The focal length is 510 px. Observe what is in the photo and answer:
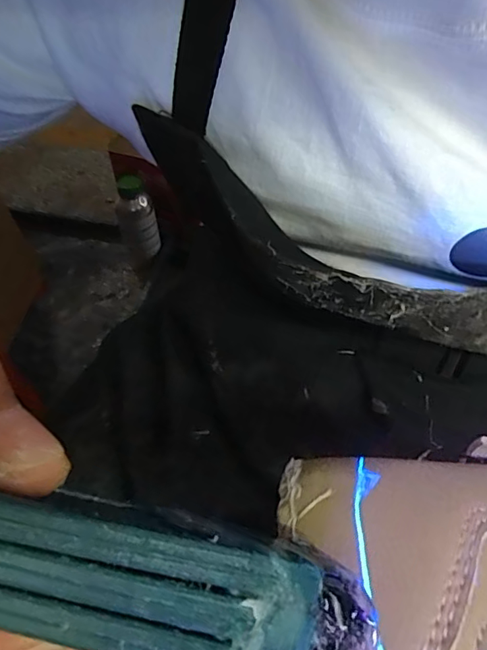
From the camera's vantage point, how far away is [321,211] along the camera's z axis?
22.2 centimetres

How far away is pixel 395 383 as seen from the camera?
310 mm

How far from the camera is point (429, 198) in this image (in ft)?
0.643

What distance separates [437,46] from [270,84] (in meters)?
0.063

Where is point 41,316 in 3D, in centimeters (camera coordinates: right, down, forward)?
(-41.9, -1.8, 105.0)

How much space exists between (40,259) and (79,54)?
943 millimetres

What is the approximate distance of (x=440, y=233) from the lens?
0.205 meters

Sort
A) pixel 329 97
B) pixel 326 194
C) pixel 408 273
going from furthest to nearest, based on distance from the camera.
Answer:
pixel 408 273 > pixel 326 194 > pixel 329 97

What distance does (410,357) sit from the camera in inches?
12.12

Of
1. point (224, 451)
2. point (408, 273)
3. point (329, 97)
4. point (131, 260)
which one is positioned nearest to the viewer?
point (329, 97)

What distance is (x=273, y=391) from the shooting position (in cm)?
33.3

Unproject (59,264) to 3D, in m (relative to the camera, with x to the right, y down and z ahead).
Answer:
(-0.415, -0.138, 1.135)

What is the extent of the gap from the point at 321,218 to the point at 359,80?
62 mm

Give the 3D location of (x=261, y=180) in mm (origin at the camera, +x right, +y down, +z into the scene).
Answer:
(8, -66, 228)

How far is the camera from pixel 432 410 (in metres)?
0.308

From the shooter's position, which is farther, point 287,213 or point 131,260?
point 131,260

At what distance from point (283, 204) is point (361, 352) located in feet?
0.397

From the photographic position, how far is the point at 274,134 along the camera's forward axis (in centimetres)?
20.8

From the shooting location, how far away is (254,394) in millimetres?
346

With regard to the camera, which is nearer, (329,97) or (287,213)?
(329,97)

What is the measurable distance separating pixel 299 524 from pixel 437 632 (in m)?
0.035

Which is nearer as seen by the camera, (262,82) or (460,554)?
(460,554)

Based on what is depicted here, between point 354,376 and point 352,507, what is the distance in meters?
0.196
